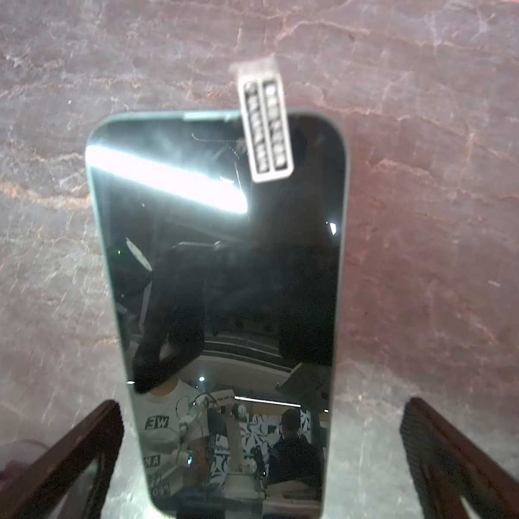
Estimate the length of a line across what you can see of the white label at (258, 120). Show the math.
True size ≈ 1.1 cm
Edges: (242, 123), (287, 116)
Size in the image = √((287 - 242)² + (123 - 116)²) = 46 px
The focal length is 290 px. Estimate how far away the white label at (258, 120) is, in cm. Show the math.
Depth = focal length · true size / size in the image = 290 · 1.1 / 46 = 6.9 cm
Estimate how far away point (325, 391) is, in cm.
9.7
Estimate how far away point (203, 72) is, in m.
0.25
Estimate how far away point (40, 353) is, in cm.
20.2
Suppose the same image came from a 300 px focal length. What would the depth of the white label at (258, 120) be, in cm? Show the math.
Depth = focal length · true size / size in the image = 300 · 1.1 / 46 = 7.2 cm
